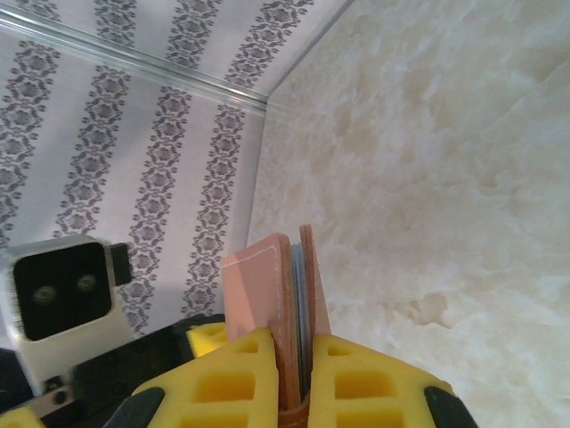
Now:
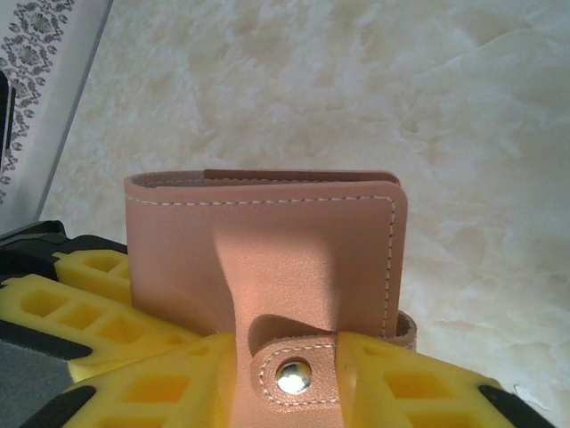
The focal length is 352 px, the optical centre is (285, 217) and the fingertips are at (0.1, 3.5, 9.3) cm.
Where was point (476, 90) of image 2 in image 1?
[547, 128]
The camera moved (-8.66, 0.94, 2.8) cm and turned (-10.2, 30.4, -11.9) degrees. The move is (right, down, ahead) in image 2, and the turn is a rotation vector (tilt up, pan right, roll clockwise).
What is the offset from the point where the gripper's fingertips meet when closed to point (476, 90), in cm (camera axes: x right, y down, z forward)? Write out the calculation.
Match in image 1: (547, 128)
Lens distortion: small
Without the rotation = (547, 128) rotated by (10.2, -30.4, 11.9) degrees = (345, 114)
Disparity in x = 345 - 476 = -131 px
Pixels from centre = 345 - 285 = 60 px
Depth = (focal length * move right - pixels from centre * move ahead) / disparity = (352 * (-8.66) - 60 * 2.8) / (-131) = (-3048.32 - 168) / (-131) = -3216.32 / (-131) = 24.6 cm
Right of the camera: about 13.6 cm
Down from the camera: about -9.0 cm
Offset = (right, down, depth) - fingertips = (13.6, -9.0, 24.6) - (0.1, 3.5, 9.3) = (13.5, -12.5, 15.3) cm
Is that point where the fingertips would close? no
